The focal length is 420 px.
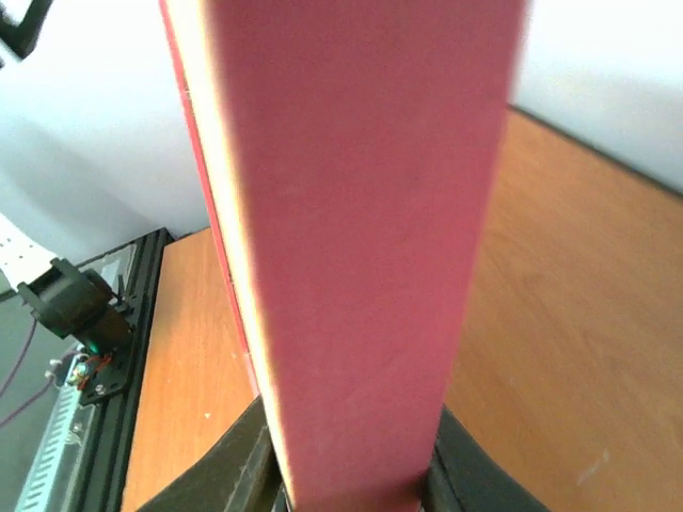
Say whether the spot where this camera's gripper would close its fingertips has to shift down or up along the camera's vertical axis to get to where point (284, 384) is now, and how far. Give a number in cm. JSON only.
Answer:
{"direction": "up", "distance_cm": 1.7}

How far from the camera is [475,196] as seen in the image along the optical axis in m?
0.04

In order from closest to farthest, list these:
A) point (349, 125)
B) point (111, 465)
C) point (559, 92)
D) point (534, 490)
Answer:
1. point (349, 125)
2. point (534, 490)
3. point (111, 465)
4. point (559, 92)

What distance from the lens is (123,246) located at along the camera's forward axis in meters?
0.86

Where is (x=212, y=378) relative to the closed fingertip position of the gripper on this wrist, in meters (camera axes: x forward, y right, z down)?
(0.422, -0.161, 0.122)

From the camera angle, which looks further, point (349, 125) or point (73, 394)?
point (73, 394)

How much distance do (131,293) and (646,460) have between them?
719 millimetres

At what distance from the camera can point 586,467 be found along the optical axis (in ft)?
1.05

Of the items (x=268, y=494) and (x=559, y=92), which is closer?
(x=268, y=494)

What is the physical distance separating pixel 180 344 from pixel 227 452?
571 millimetres

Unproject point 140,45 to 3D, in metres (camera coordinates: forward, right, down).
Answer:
(0.678, -0.329, -0.342)

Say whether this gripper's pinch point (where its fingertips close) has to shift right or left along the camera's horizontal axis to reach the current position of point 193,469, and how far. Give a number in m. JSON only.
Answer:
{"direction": "left", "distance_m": 0.022}

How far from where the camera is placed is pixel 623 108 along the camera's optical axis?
0.54m

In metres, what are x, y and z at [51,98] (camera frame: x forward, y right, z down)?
(0.690, -0.484, -0.260)

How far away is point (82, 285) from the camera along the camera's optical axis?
535 millimetres

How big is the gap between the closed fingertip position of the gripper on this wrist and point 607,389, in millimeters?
357

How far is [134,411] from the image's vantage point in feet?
1.72

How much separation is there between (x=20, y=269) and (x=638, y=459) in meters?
0.68

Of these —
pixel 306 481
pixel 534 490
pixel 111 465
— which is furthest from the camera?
pixel 111 465

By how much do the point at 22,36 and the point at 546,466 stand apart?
0.53 m

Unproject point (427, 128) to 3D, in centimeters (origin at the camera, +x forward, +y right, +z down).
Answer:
(3.7, 0.8, -1.1)

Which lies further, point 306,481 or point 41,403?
point 41,403

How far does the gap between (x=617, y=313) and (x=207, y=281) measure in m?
0.56

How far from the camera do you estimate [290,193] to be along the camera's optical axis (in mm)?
38

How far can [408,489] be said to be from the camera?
0.242 feet

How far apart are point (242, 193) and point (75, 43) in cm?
81.2

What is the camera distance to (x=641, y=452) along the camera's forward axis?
0.32 meters
